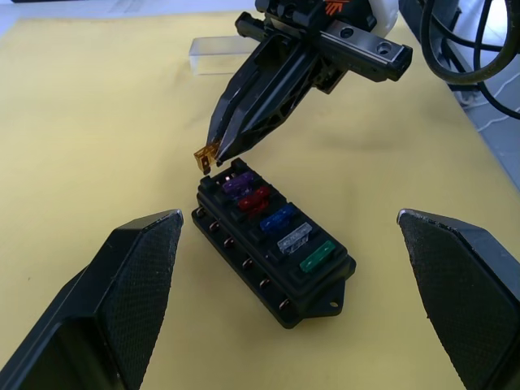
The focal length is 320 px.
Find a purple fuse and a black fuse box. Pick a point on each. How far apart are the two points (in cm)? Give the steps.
Purple fuse: at (237, 187), depth: about 18.5 cm
Black fuse box: at (296, 268), depth: about 15.2 cm
Offset in the image plane: about 4.9 cm
Depth offset = 18.5 - 15.2 = 3.3 cm
Straight-line distance = sqrt(offset in the image plane^2 + depth offset^2) = sqrt(4.9^2 + 3.3^2) = 5.9 cm
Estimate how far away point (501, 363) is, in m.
0.060
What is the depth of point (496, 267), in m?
0.063
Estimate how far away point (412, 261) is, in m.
0.096
